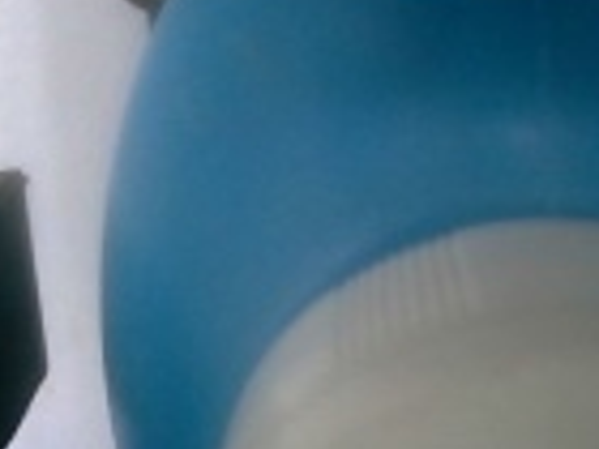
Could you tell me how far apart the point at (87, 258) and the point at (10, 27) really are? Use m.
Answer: roughly 0.071 metres
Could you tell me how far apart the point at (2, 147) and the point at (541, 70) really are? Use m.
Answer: roughly 0.219 metres
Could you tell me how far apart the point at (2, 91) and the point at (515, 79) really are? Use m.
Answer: roughly 0.213 metres
